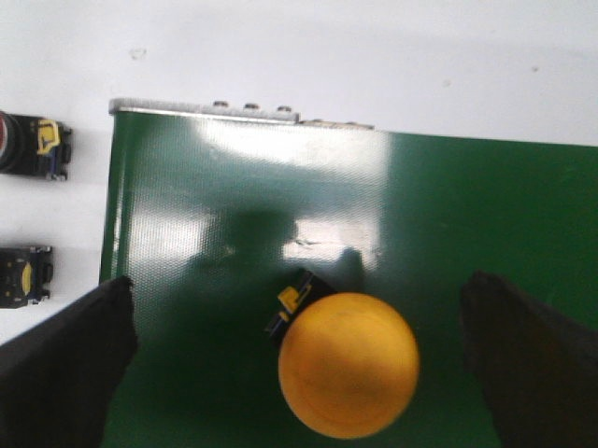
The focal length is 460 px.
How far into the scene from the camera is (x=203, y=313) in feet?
0.619

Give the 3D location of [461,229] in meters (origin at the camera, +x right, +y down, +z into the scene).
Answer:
(0.070, 0.011, 0.198)

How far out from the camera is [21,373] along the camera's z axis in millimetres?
64

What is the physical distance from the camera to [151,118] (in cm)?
18.9

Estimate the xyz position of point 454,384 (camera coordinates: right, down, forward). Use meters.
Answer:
(0.065, 0.077, 0.196)

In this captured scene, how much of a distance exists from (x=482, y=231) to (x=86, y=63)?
0.740 feet

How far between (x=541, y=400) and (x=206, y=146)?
150 mm

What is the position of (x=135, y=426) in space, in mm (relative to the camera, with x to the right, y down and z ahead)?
(-66, 89, 184)

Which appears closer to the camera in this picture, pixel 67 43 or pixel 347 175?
pixel 347 175

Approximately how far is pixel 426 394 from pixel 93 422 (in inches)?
5.86

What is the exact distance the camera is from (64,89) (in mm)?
256

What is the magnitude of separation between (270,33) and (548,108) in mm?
172

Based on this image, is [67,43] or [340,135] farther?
[67,43]

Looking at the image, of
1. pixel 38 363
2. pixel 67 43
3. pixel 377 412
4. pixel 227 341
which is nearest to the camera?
pixel 38 363

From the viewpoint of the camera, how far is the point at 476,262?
0.651 ft

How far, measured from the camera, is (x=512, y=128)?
0.275 metres

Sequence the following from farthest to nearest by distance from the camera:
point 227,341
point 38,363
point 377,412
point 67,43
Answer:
point 67,43
point 227,341
point 377,412
point 38,363

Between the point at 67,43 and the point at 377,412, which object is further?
the point at 67,43

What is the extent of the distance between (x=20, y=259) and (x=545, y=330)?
21.9 cm

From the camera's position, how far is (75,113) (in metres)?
0.256

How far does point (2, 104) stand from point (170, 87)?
0.091 m

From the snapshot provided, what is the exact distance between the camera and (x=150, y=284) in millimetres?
188

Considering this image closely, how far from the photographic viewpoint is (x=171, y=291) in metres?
0.188
